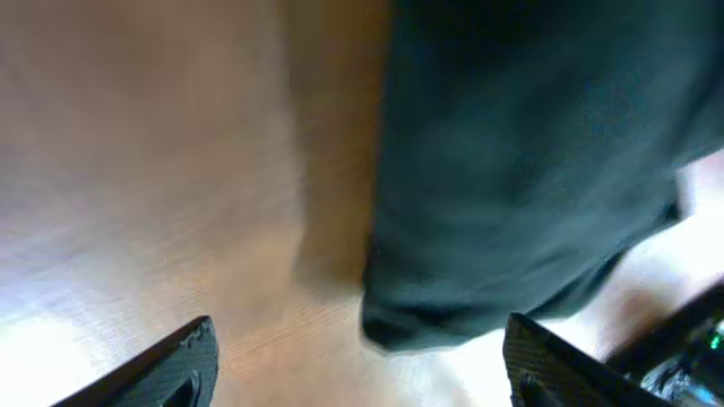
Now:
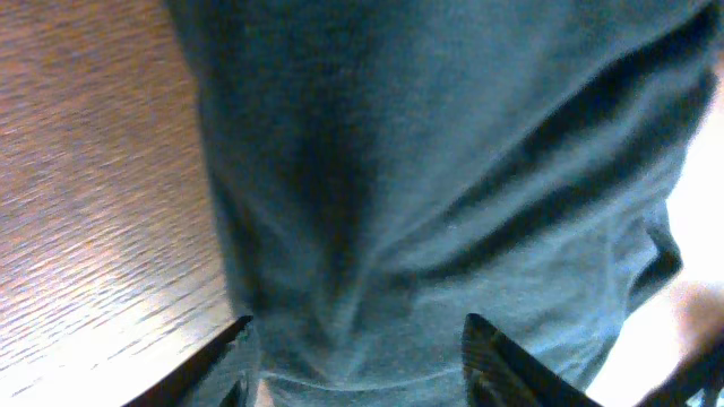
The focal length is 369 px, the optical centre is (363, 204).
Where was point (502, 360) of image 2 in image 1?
on the gripper
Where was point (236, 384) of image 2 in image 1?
on the gripper
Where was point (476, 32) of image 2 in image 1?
out of view
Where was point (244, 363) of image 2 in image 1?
on the gripper
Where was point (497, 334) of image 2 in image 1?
on the gripper
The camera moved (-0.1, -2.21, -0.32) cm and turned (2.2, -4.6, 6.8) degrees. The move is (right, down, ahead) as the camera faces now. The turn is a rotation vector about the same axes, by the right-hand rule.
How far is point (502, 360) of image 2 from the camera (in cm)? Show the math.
In image 1: it moves with the camera, so can't triangulate
Estimated depth ≈ 6.9 cm
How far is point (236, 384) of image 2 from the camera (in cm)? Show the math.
In image 1: it moves with the camera, so can't triangulate
Estimated depth ≈ 8.0 cm
